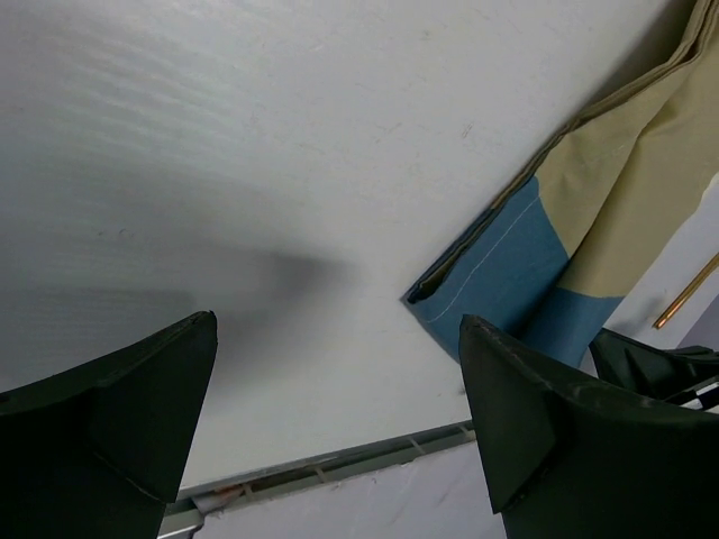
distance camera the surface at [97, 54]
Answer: 11.1 cm
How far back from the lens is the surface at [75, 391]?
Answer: 8.1 cm
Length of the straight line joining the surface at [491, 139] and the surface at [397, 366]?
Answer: 13.8 cm
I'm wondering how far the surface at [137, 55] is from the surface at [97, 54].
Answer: 1.0 cm
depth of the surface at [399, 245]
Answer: 21.0 cm
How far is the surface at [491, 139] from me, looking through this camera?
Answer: 20.6 cm
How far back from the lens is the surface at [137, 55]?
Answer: 11.6 cm
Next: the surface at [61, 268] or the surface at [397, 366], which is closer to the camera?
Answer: the surface at [61, 268]
